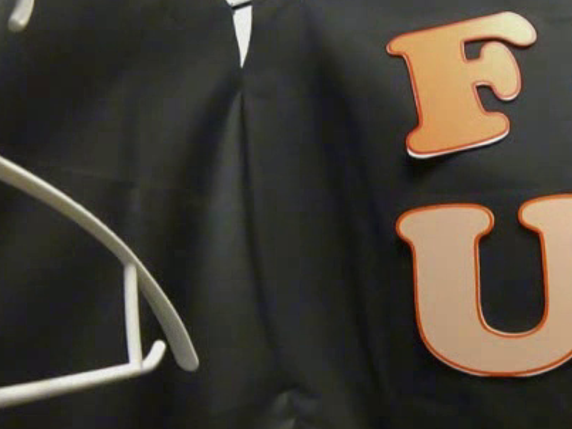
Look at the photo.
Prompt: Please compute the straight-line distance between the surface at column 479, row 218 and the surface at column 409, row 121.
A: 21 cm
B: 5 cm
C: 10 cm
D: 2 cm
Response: A

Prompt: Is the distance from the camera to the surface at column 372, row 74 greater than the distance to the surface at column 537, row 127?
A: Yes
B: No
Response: A

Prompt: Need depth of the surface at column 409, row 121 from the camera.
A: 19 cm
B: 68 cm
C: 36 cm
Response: B

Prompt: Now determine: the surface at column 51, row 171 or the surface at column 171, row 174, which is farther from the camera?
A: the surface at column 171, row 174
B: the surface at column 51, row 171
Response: A

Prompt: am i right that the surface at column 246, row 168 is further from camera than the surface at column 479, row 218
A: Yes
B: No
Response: A

